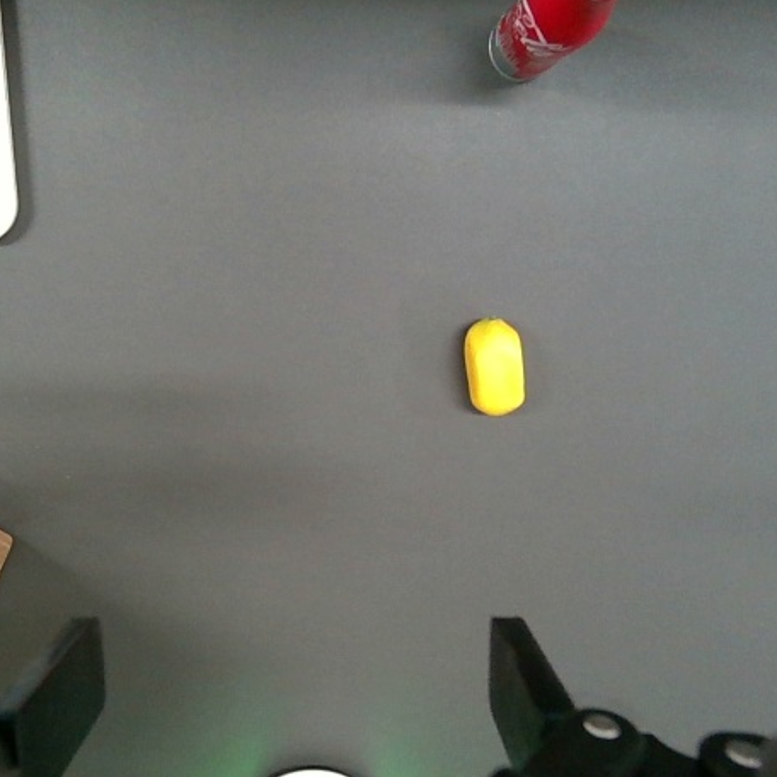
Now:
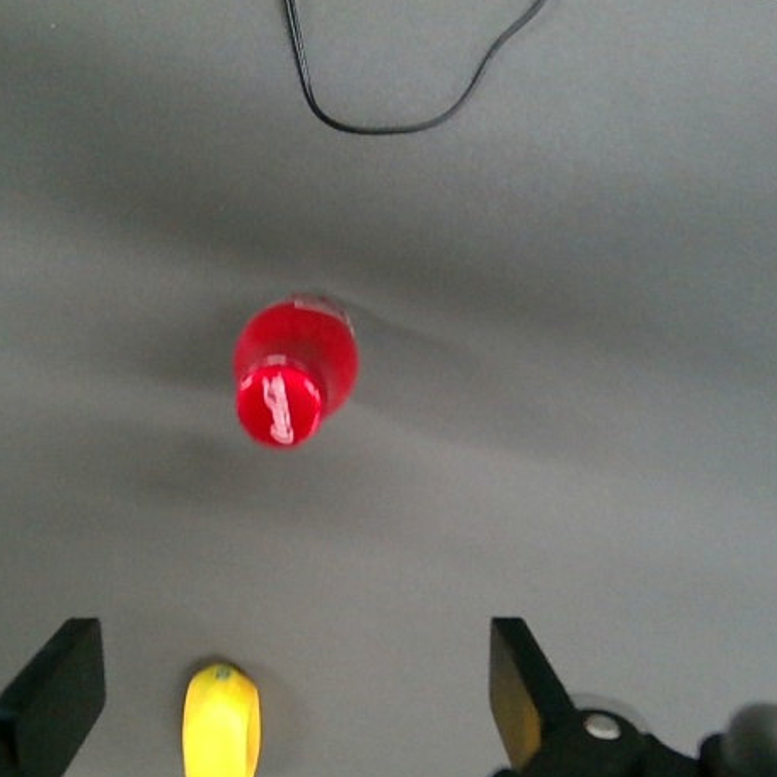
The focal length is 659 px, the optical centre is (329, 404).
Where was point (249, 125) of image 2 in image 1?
out of view
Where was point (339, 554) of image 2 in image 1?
[563, 216]
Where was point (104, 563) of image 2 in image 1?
[391, 254]
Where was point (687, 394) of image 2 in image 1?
out of view
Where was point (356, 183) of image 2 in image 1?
out of view
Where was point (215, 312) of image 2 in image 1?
[454, 38]
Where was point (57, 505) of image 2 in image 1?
[352, 214]
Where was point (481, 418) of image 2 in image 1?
[658, 86]
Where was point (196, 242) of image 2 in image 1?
out of view
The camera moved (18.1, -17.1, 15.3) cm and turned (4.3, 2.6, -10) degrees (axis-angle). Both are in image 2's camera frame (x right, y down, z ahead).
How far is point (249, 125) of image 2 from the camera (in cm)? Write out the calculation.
Same point in image 1: out of view, so can't triangulate
Estimated depth ≈ 35.1 cm
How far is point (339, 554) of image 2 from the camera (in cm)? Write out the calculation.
Same point in image 1: (563, 216)
Lens distortion: small
Corrected for the turn = (563, 216) rotated by (-4.3, -2.6, 10) degrees = (550, 310)
Disparity in y = 310 - 554 = -244 px
Pixels from centre = 310 - 404 = -94 px
Depth = (focal length * move down - pixels from centre * move ahead) / disparity = (659 * (-17.1) - (-94) * 15.3) / (-244) = (-11268.9 - (-1438.2)) / (-244) = -9830.7 / (-244) = 40.3 cm
